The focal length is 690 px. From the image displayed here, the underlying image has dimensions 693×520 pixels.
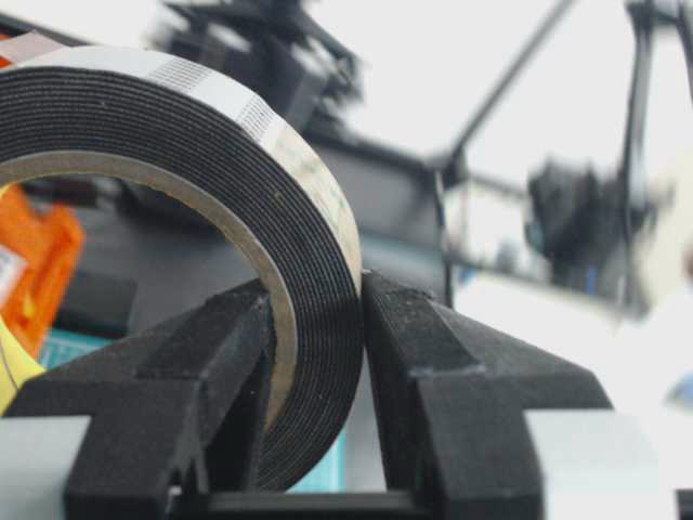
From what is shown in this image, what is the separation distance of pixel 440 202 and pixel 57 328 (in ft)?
1.671

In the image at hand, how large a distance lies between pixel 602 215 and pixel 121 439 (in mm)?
827

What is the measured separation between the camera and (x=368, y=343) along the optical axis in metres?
0.138

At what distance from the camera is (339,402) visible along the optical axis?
0.151 meters

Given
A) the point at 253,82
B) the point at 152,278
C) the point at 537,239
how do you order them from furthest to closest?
the point at 537,239, the point at 152,278, the point at 253,82

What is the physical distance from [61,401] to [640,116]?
811 millimetres

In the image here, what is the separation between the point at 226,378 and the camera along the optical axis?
109 millimetres

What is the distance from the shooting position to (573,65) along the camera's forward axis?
87.1cm

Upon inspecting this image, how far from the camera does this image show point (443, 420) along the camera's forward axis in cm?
8.3

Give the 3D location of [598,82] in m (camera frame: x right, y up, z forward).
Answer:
(0.344, 0.225, 0.893)

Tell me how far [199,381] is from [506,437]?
0.141 ft

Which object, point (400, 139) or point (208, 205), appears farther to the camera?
point (400, 139)

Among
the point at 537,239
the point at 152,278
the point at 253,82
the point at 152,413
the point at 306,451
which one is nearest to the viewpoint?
the point at 152,413

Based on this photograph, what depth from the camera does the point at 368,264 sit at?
30.80 inches

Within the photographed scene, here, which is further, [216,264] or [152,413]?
[216,264]

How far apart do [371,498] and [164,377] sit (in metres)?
0.034

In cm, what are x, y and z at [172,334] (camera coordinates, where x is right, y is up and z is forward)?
(-2.6, -1.3, 11.3)

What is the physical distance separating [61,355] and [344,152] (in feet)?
1.527

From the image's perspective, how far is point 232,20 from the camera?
444 mm

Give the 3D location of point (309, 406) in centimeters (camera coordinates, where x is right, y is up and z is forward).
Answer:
(-0.5, -3.3, 15.1)

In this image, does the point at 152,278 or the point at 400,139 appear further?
the point at 400,139

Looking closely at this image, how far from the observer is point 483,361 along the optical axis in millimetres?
96

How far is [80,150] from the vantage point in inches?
4.97
